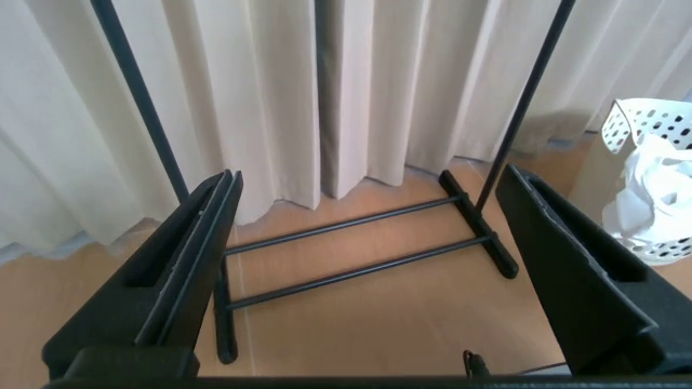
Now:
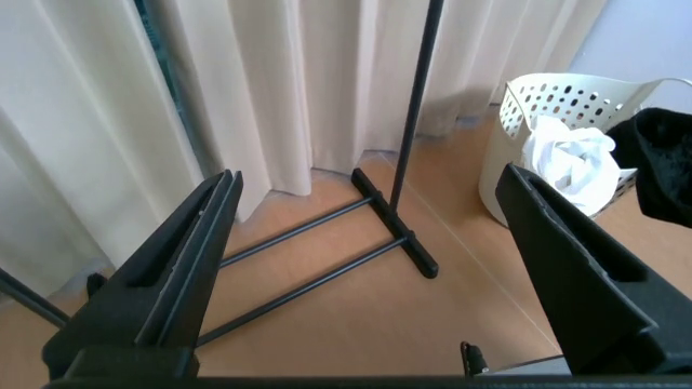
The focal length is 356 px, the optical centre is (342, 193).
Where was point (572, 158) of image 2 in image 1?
[680, 176]
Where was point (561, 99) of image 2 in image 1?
[670, 128]
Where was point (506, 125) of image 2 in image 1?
[608, 140]
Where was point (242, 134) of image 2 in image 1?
[358, 118]
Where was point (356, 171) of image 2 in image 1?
[445, 172]
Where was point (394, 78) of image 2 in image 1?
[497, 88]
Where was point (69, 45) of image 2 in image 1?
[252, 25]
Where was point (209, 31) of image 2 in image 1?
[356, 25]
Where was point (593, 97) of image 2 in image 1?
out of view
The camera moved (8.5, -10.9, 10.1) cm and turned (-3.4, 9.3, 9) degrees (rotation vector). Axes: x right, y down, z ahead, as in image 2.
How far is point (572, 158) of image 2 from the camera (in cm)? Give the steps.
Same point in image 1: (680, 176)
Lens distortion: small
Corrected for the turn = (680, 176) rotated by (3.4, -9.3, -9) degrees = (579, 116)
Shift in y = 116 - 158 = -42 px
Pixels from centre = 116 - 193 = -77 px
Depth = (focal length · move down - pixels from centre · move ahead) / shift = (356 · (-10.9) - (-77) · 10.1) / (-42) = (-3880.4 - (-777.7)) / (-42) = -3102.7 / (-42) = 73.9 cm
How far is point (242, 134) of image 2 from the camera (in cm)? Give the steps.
Same point in image 1: (358, 118)
Lens distortion: small
Corrected for the turn = (358, 118) rotated by (3.4, -9.3, -9) degrees = (286, 98)
Shift in x = 286 - 242 = 44 px
Pixels from centre = 286 - 342 = -56 px
Depth = (focal length · move right - pixels from centre · move ahead) / shift = (356 · 8.5 - (-56) · 10.1) / 44 = (3026 - (-565.6)) / 44 = 3591.6 / 44 = 81.6 cm
